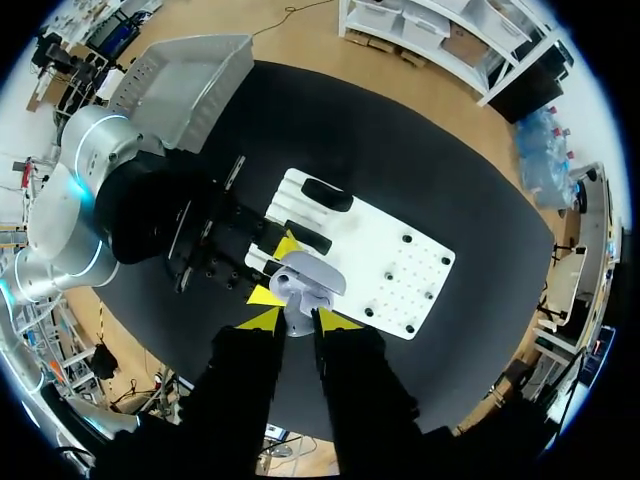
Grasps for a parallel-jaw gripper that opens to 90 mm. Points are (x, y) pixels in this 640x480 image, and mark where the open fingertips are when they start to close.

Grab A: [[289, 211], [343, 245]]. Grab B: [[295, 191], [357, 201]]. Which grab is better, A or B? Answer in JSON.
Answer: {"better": "B", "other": "misses"}

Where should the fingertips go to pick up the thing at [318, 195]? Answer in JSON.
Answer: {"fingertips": [[318, 213], [333, 181]]}

